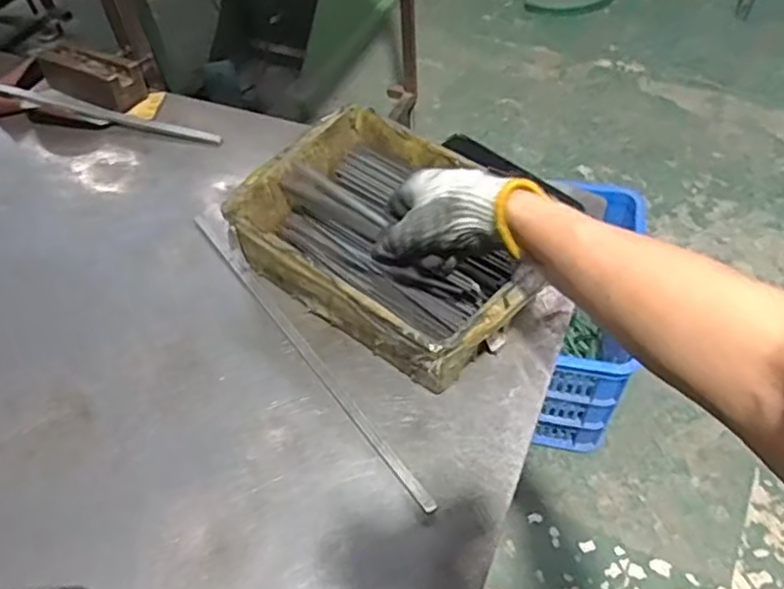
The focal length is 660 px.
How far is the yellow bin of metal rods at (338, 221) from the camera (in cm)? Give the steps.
Opposite edges: (274, 155), (509, 326)
Real span ≈ 24.8 cm
Span in the image = √((509 − 274)² + (326 − 155)²) = 291 px
Distance = focal length × real span / span in the image = 660 × 24.8 / 291 = 56.2 cm
